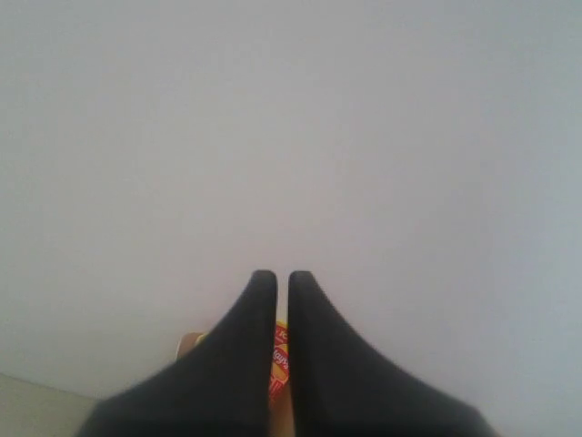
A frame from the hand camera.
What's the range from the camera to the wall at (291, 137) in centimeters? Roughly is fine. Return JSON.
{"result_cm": 65}
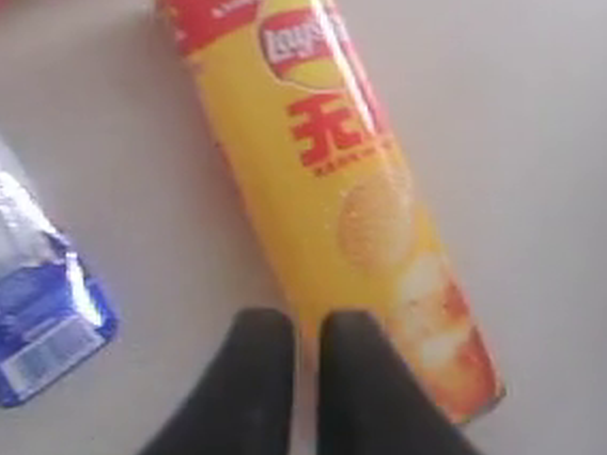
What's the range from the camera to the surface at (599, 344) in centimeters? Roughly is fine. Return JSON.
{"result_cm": 51}
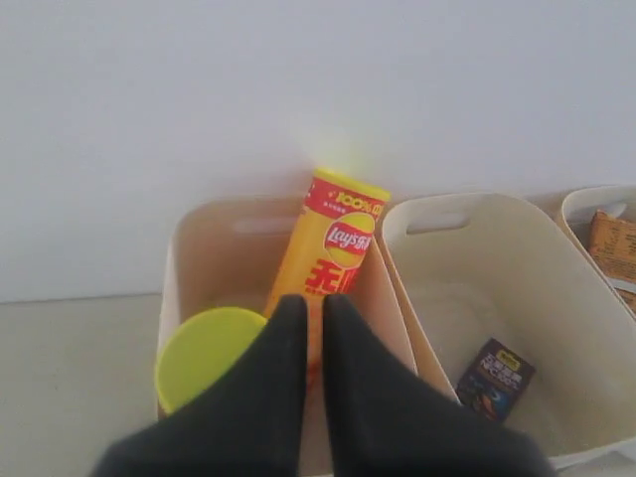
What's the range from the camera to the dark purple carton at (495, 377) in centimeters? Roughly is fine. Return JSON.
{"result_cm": 45}
